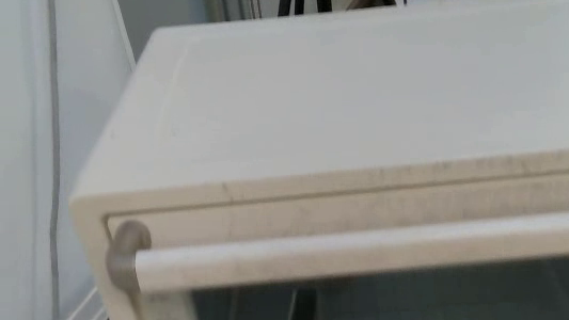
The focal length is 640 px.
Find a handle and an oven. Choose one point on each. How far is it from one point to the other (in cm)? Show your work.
Handle: pixel (406, 245), depth ≈ 36.1 cm
Oven: pixel (406, 97), depth ≈ 46.7 cm
Difference in the image plane ≈ 9.9 cm
Depth difference = 46.7 - 36.1 = 10.6 cm
Straight-line distance = √(difference in the image plane² + depth difference²) = √(9.9² + 10.6²) = 14.5 cm
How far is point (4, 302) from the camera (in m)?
0.70
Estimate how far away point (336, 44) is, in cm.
57.0
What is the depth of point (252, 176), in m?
0.39
